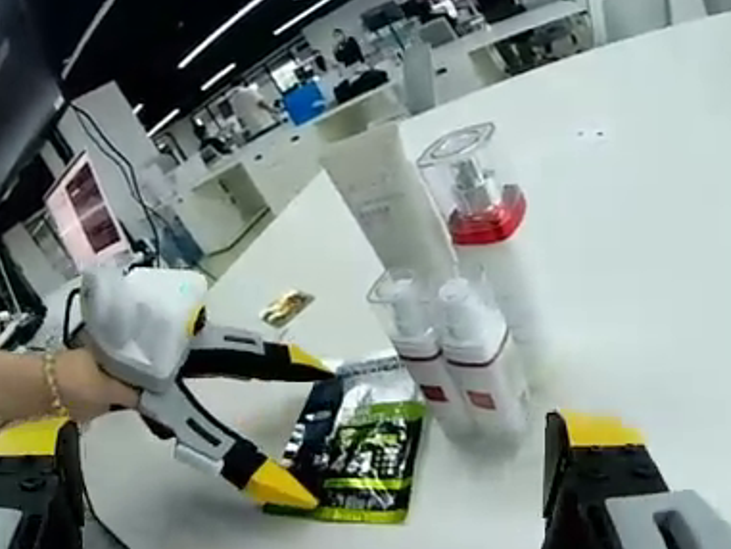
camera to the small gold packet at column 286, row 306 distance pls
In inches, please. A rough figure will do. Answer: 21 inches, roughly.
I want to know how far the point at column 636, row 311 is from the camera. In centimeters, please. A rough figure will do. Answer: The camera is 25 centimeters from the point at column 636, row 311.
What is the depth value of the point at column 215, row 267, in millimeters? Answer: 3517 millimeters.
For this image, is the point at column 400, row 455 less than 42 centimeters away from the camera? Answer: yes
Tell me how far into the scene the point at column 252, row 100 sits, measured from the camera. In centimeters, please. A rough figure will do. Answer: That's 472 centimeters.
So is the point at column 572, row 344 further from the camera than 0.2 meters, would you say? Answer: yes
